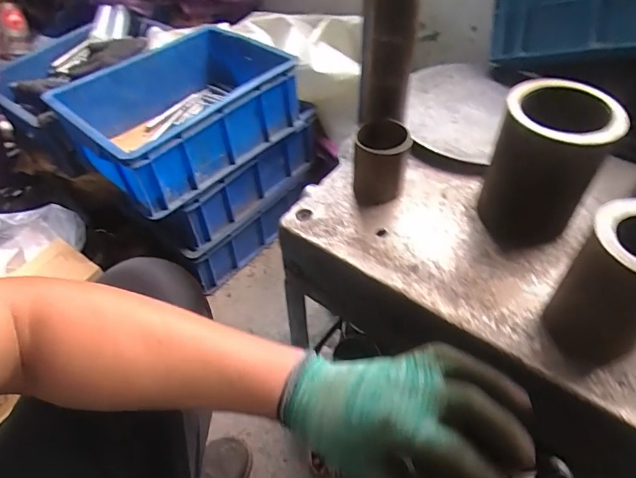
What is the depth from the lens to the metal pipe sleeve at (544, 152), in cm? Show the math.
Edges: (596, 88), (496, 242)
Physical size across the line of sight ≈ 21.2 cm
Size in the image = sqrt((596 - 496)^2 + (242 - 88)^2) = 184 px
Focal length ≈ 460 px
Distance = focal length * physical size / size in the image = 460 * 21.2 / 184 = 53.0 cm
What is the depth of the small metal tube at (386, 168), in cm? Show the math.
Edges: (384, 119), (381, 204)
Physical size across the line of sight ≈ 11.1 cm
Size in the image = sqrt((384 - 381)^2 + (204 - 119)^2) = 85 px
Distance = focal length * physical size / size in the image = 460 * 11.1 / 85 = 60.1 cm
